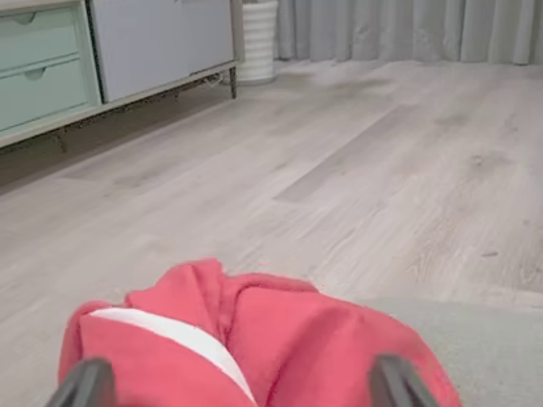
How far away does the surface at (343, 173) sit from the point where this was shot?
1.88 m.

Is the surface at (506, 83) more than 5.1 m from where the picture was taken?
No.

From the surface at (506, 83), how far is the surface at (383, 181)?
1.47 m.

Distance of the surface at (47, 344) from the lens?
1.07 m.

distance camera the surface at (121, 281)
1.29 m.

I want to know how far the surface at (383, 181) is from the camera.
1.82 m.

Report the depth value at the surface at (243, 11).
3.10 m.

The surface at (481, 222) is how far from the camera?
1.51 m.

